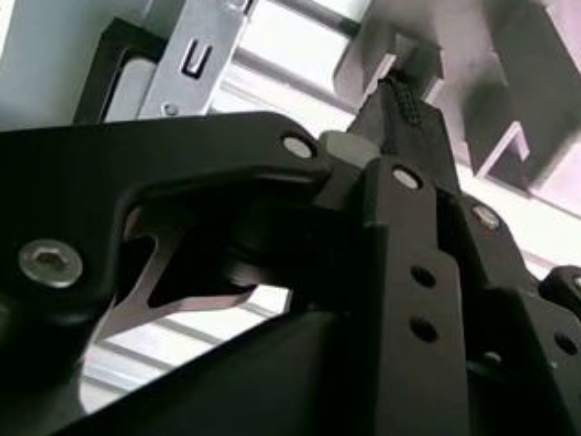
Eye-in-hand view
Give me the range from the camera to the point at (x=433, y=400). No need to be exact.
74 mm.
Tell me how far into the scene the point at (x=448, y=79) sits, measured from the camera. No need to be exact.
367 mm.
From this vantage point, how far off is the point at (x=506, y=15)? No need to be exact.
343 mm.
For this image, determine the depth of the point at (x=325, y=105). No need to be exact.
389 mm.
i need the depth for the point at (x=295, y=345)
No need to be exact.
84 mm.
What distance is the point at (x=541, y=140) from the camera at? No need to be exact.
249 mm.
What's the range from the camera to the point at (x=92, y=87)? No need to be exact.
208 mm.
